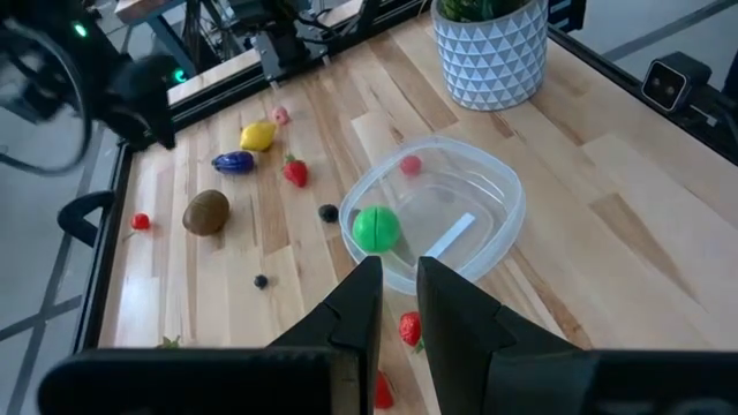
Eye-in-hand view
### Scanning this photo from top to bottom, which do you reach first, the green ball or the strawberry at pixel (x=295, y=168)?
The strawberry.

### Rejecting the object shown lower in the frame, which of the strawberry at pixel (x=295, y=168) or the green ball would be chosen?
The strawberry.

